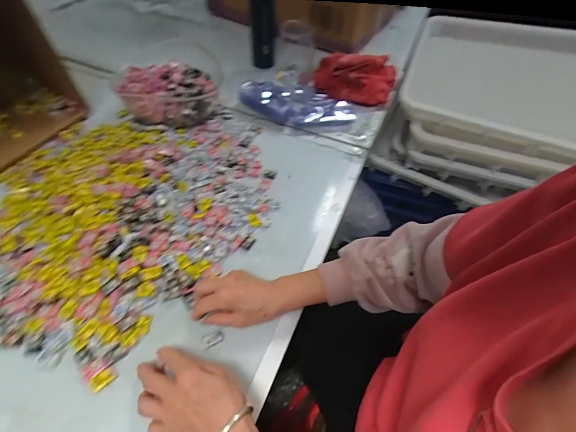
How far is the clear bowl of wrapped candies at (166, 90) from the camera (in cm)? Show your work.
Edges: (114, 87), (217, 97)
Physical size ≈ 23.1 cm
Size in the image = √((217 - 114)² + (97 - 87)²) = 103 px
Focal length ≈ 310 px
Depth = focal length × physical size / size in the image = 310 × 23.1 / 103 = 69.5 cm
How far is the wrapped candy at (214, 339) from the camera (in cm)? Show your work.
Edges: (202, 344), (224, 333)
Physical size ≈ 3.4 cm
Size in the image = √((224 - 202)² + (344 - 333)²) = 25 px
Depth = focal length × physical size / size in the image = 310 × 3.4 / 25 = 42.2 cm
